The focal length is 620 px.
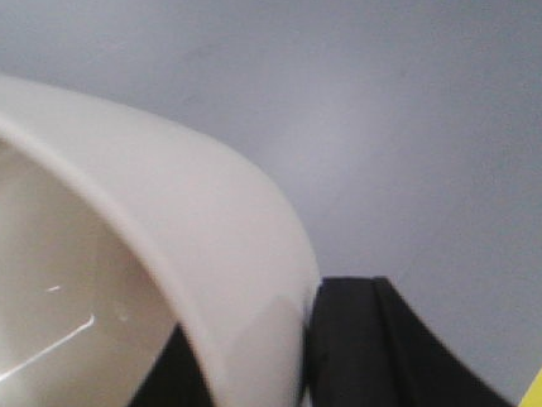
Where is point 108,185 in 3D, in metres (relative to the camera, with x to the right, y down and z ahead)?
(-0.025, -0.003, 0.097)

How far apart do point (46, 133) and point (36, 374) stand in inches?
4.07

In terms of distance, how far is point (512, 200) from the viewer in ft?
4.18

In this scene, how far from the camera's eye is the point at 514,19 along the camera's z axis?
149.3 cm

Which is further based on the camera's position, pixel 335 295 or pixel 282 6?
pixel 282 6

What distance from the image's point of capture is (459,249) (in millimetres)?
1239

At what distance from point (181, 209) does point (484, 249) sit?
3.968ft

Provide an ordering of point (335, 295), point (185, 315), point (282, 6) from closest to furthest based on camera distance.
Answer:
point (185, 315) → point (335, 295) → point (282, 6)

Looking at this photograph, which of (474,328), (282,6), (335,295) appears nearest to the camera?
(335,295)

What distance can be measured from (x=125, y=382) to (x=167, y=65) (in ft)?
4.56

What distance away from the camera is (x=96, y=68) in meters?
1.52

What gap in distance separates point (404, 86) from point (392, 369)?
1.40 meters

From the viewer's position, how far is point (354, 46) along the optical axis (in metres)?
1.51

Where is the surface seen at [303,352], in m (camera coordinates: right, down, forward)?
(0.006, 0.025, 0.108)

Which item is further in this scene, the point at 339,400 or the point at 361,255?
the point at 361,255

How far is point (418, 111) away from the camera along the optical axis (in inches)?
55.06

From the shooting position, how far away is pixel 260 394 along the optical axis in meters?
0.09

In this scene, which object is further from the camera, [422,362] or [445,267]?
[445,267]

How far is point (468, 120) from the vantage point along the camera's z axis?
1378mm

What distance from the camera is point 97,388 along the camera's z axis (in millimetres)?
175

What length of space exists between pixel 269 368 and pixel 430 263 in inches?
46.42

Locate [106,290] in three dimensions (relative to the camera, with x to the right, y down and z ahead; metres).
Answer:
(-0.045, 0.023, 0.176)

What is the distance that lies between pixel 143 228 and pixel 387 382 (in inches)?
1.62
